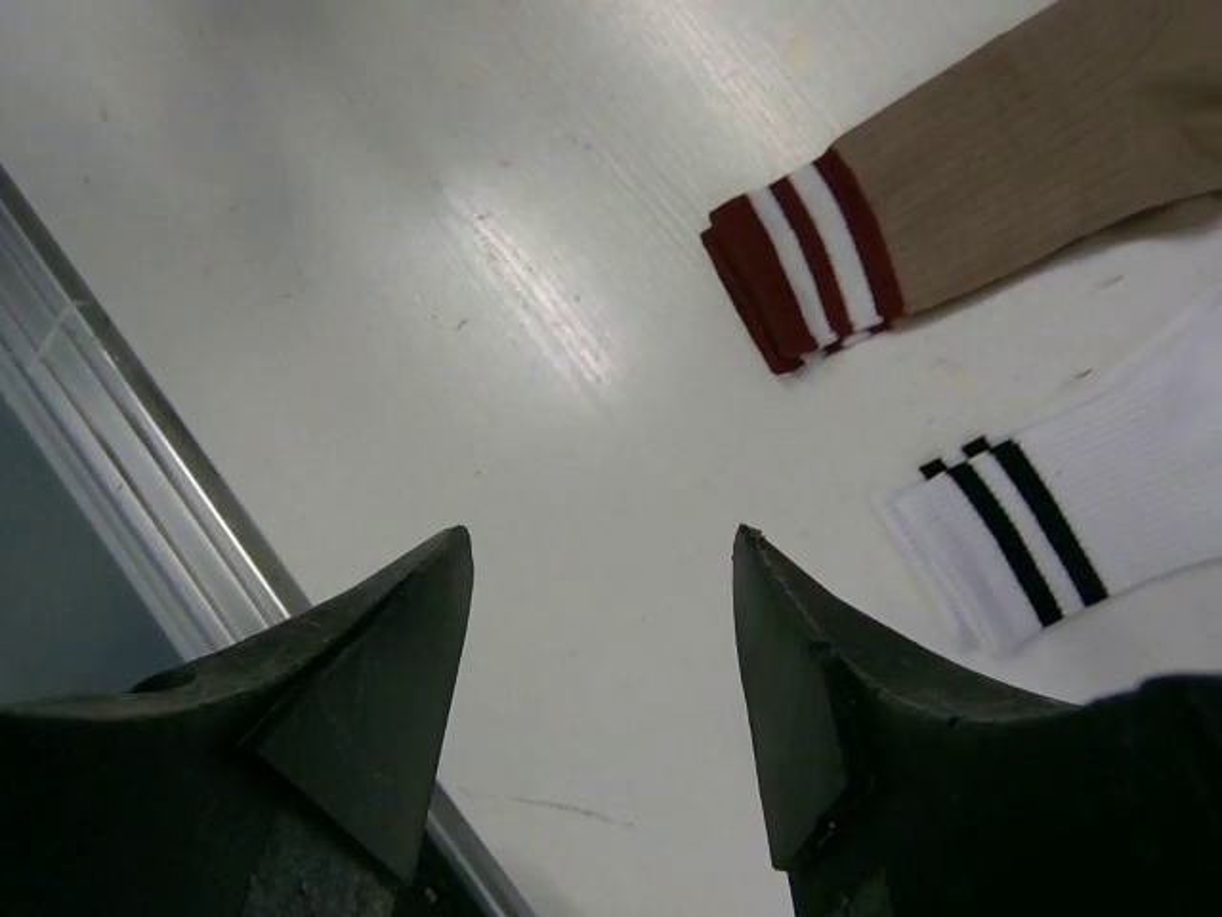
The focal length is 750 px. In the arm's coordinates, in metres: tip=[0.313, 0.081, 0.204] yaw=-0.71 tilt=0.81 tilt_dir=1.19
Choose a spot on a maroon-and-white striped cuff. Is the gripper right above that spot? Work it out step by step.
Maroon-and-white striped cuff: pixel (795, 247)
Where the gripper would land: (761, 446)
Gap right in the image ≈ 0.015 m
Gap up in the image ≈ 0.083 m
Image right, in the arm's axes = (cos(yaw), sin(yaw)) = (cos(-0.71), sin(-0.71)) = (0.758, -0.652)
Image up, in the arm's axes = (-sin(yaw), cos(yaw)) = (0.652, 0.758)
Move = gap right × image right + gap up × image up = 0.015 × (0.758, -0.652) + 0.083 × (0.652, 0.758) = (0.065, 0.053) m
Target = tip + move = (0.313, 0.081) + (0.065, 0.053) = (0.378, 0.134) m
Distance to move = √(0.065² + 0.053²) = 0.084 m
Lined up (within 0.02 m)? 0.084 ≥ 0.02, so no
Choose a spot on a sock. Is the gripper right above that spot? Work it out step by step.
Sock: pixel (1079, 123)
Where the gripper would land: (761, 446)
Gap right in the image ≈ 0.115 m
Gap up in the image ≈ 0.123 m
Image right, in the arm's axes = (cos(yaw), sin(yaw)) = (cos(-0.71), sin(-0.71)) = (0.758, -0.652)
Image up, in the arm's axes = (-sin(yaw), cos(yaw)) = (0.652, 0.758)
Move = gap right × image right + gap up × image up = 0.115 × (0.758, -0.652) + 0.123 × (0.652, 0.758) = (0.167, 0.018) m
Target = tip + move = (0.313, 0.081) + (0.167, 0.018) = (0.480, 0.099) m
Distance to move = √(0.167² + 0.018²) = 0.168 m
Lined up (within 0.02 m)? 0.168 ≥ 0.02, so no
